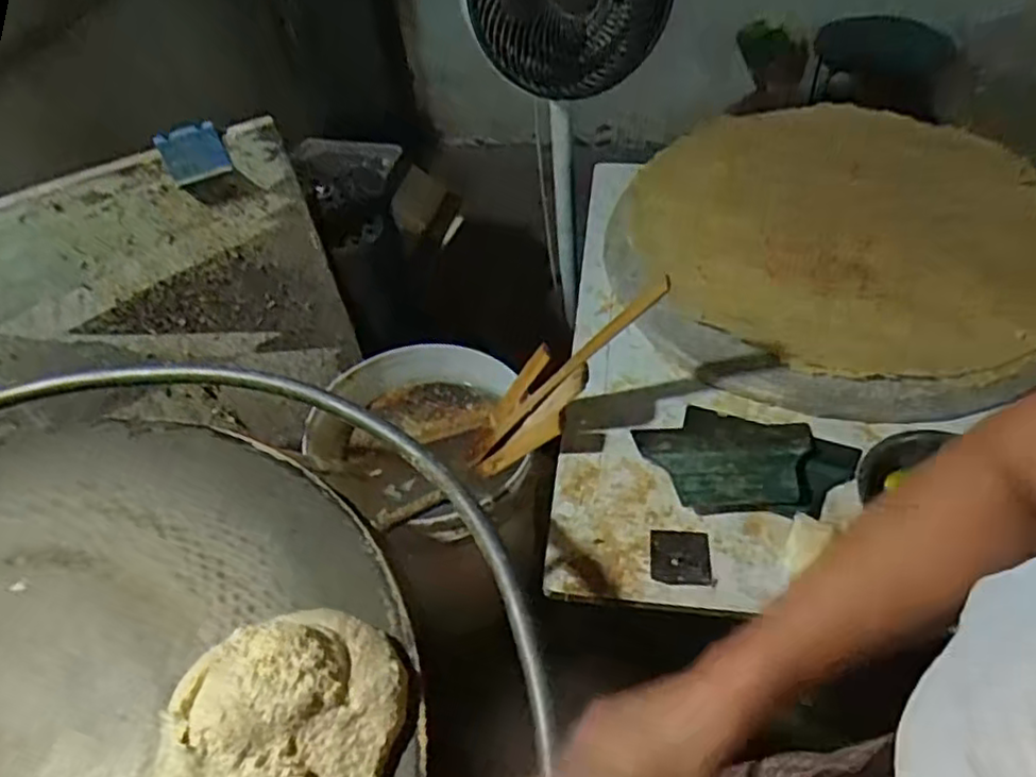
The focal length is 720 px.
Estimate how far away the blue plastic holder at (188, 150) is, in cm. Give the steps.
Endpoints: (163, 164), (225, 143)
Actual span ~ 7.5 cm
Span in pixels = sqrt((225 - 163)**2 + (164 - 143)**2) = 65 px
Depth = focal length * actual span / span in pixels = 720 * 7.5 / 65 = 83.1 cm
